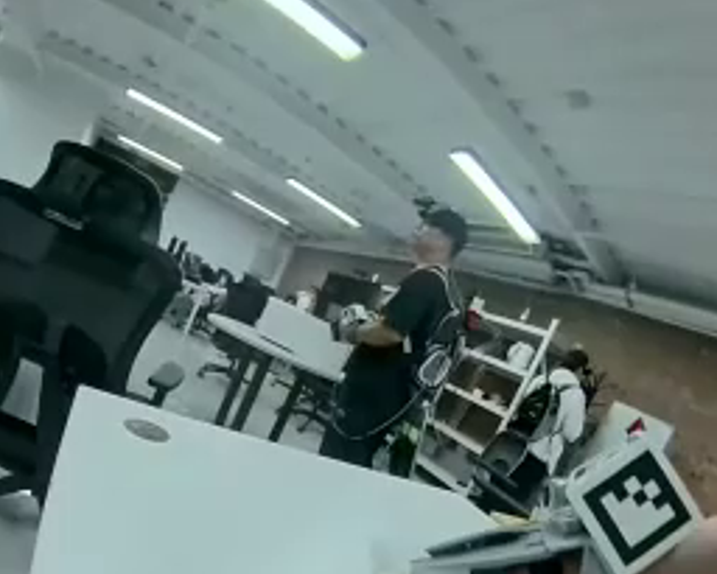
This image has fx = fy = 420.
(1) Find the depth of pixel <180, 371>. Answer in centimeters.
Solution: 129.1 centimeters
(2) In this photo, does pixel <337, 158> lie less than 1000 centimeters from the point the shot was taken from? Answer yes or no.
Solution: yes
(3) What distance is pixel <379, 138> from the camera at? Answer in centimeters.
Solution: 430.6 centimeters
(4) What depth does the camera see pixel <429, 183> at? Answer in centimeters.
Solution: 469.5 centimeters
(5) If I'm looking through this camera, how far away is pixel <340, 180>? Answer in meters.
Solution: 5.601 meters
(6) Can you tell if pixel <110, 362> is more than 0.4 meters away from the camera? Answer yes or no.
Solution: yes
